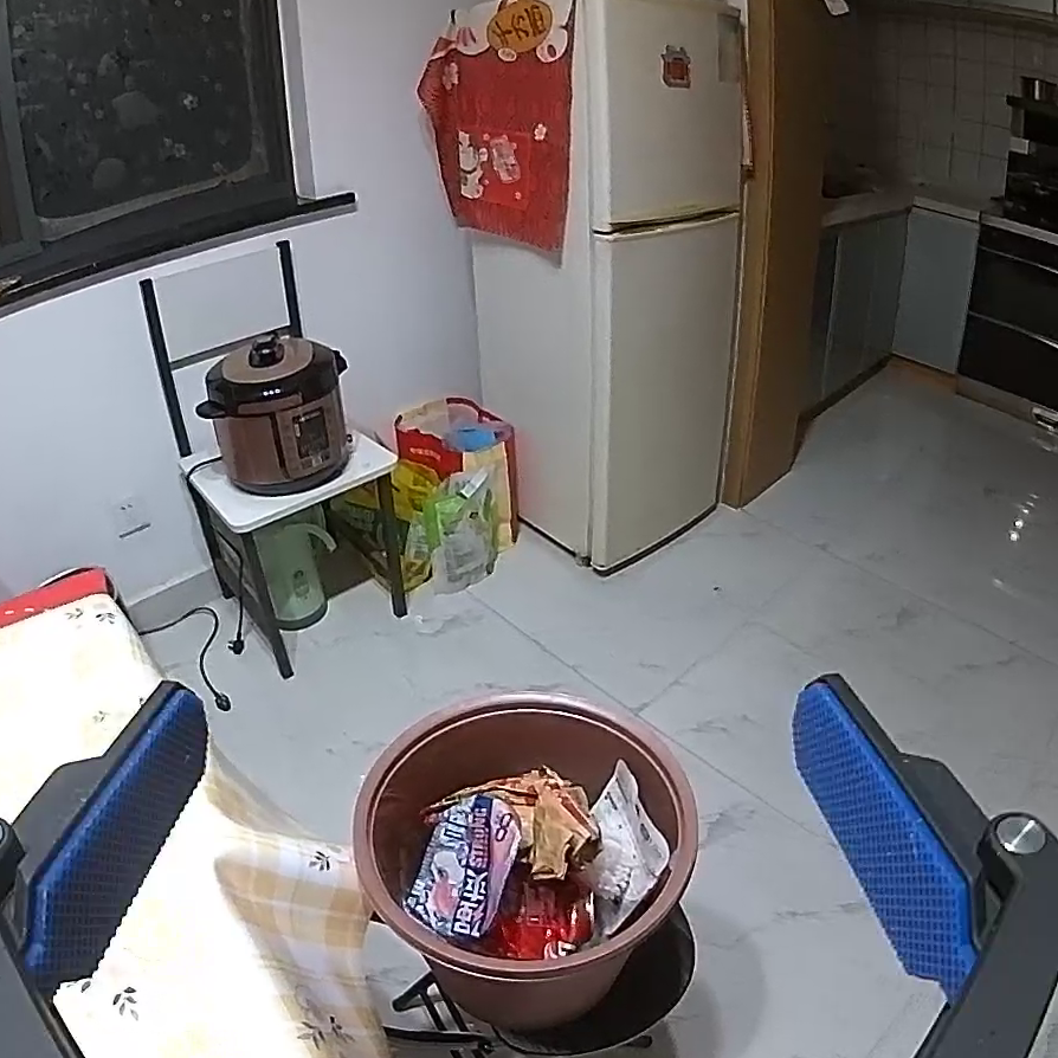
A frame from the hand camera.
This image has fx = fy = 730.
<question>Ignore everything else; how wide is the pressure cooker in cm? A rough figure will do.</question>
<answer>28 cm.</answer>
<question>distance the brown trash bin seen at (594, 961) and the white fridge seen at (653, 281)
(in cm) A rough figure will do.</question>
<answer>134 cm.</answer>
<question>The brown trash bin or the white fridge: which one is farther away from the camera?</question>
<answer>The white fridge.</answer>
